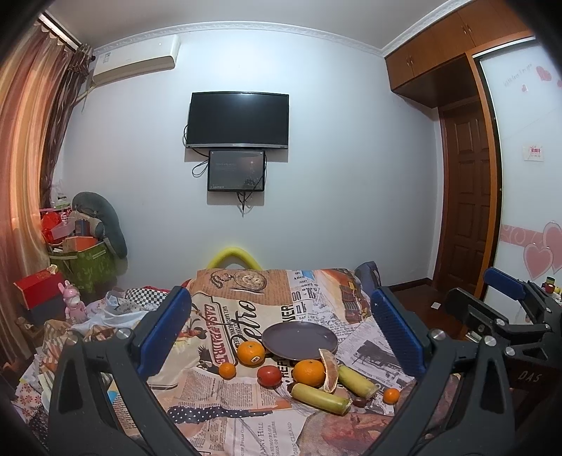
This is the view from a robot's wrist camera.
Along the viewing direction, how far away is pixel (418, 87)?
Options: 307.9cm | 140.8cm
140.8cm

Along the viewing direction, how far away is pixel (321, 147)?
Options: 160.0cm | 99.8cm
160.0cm

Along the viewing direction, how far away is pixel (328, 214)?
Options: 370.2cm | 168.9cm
168.9cm

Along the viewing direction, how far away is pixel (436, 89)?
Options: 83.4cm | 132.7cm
132.7cm

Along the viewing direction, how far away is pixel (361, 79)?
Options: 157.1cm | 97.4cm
157.1cm

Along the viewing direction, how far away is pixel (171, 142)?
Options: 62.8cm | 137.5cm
137.5cm

